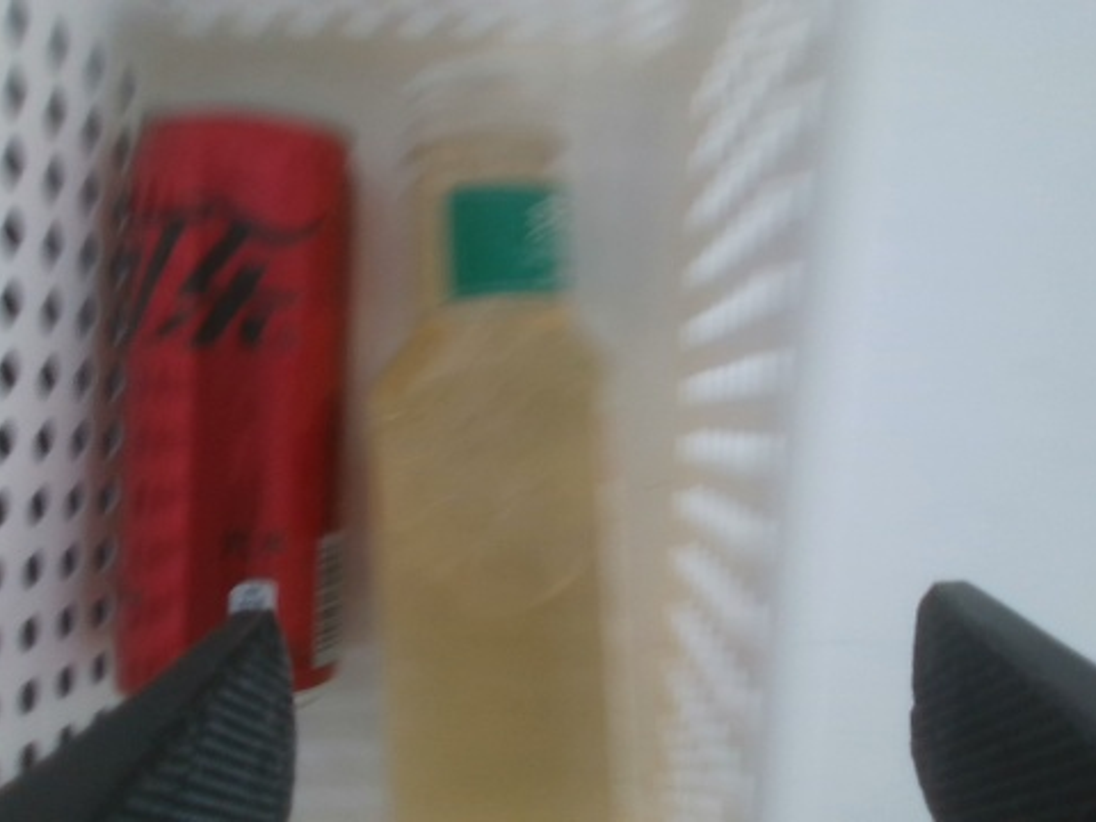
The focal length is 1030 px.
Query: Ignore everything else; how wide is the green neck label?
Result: 2.8 centimeters.
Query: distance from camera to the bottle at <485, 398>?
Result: 23.6 centimeters.
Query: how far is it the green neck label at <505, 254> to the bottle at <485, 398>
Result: 3.4 centimeters.
